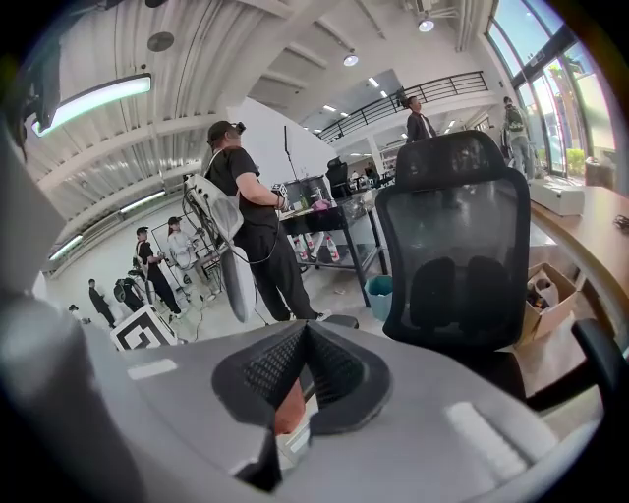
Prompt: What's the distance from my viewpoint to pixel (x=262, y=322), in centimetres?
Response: About 143.1 centimetres from the camera.

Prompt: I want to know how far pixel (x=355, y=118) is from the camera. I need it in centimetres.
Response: About 488.9 centimetres from the camera.

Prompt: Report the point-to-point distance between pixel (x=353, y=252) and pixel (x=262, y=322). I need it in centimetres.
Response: I get 118.4 centimetres.

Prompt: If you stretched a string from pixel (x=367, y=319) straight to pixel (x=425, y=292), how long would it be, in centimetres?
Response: Roughly 77.8 centimetres.

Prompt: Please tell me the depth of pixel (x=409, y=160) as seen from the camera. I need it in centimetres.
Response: Looks like 39.4 centimetres.

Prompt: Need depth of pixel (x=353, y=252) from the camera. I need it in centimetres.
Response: Estimated at 99.6 centimetres.

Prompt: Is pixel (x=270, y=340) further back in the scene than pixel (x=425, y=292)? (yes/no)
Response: No.

